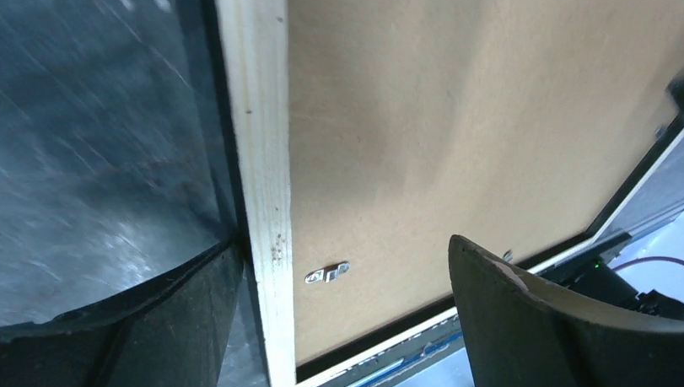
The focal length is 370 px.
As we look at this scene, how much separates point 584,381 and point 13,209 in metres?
0.141

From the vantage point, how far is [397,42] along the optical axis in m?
0.118

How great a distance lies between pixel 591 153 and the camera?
260mm

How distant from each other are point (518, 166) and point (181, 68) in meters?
0.192

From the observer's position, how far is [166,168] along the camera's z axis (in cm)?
11.4

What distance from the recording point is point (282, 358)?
0.219m

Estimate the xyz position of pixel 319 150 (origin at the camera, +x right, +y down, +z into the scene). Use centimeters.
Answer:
(-0.8, -1.5, 13.2)

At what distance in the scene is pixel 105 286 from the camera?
132 mm

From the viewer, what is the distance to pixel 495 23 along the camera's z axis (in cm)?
13.3

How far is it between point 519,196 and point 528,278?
6.56 inches

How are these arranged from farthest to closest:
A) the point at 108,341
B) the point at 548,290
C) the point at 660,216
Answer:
the point at 660,216, the point at 548,290, the point at 108,341

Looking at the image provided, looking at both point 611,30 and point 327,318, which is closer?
point 611,30

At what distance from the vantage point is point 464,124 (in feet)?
0.538

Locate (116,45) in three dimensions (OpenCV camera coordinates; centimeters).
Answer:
(-5.3, -3.5, 8.7)

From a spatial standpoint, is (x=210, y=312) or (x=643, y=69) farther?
(x=643, y=69)

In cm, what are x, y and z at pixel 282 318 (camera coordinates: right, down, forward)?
(-3.0, 6.4, 18.5)

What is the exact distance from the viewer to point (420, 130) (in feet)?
0.499

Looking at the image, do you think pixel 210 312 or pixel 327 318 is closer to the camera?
pixel 210 312

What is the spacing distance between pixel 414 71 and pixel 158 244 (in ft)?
0.363

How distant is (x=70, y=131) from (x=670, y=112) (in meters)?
0.387

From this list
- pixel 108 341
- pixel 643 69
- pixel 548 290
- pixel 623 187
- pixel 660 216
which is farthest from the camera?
pixel 660 216

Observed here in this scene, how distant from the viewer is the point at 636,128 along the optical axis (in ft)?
0.884
